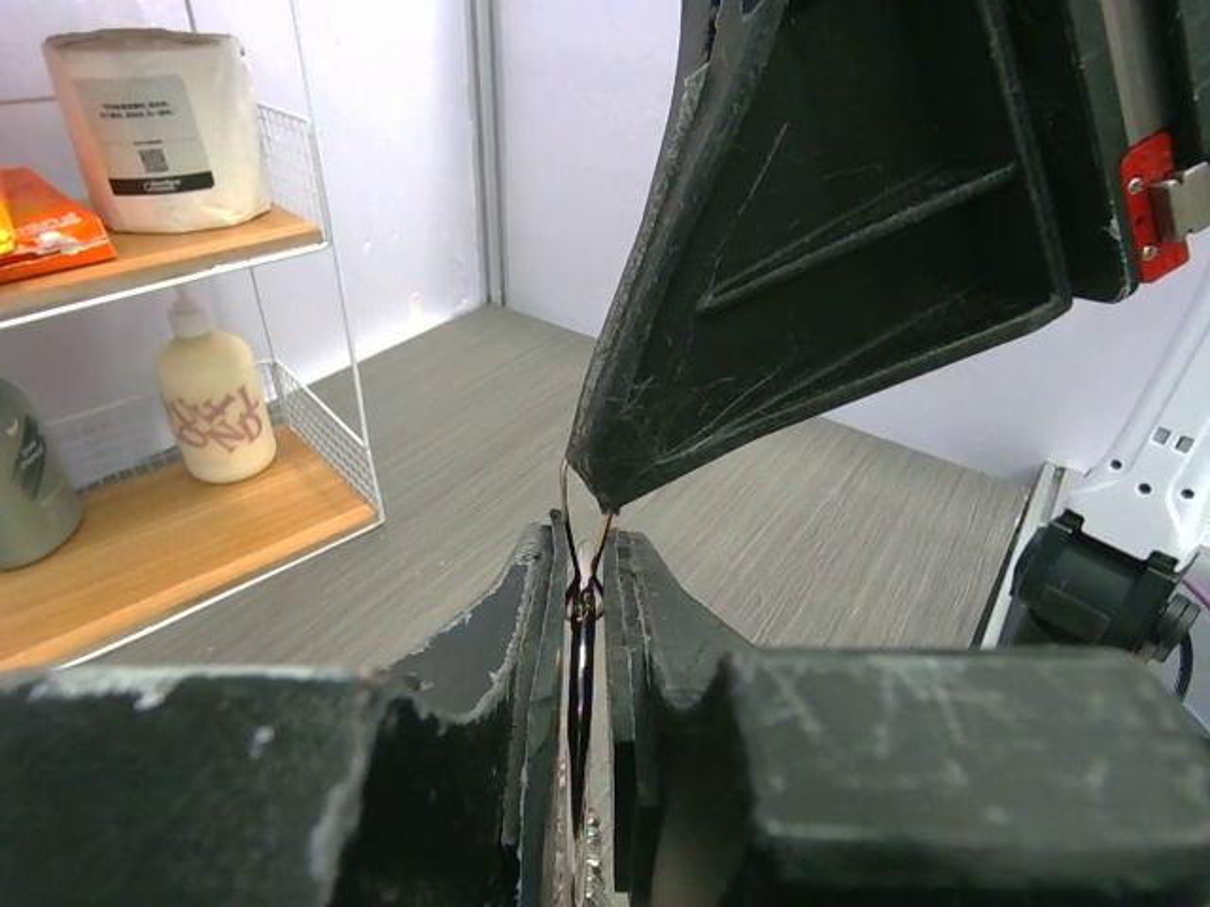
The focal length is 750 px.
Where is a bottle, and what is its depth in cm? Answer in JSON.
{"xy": [212, 392], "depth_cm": 60.0}
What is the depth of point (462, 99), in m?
0.89
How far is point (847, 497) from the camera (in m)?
0.69
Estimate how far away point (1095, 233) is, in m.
0.10
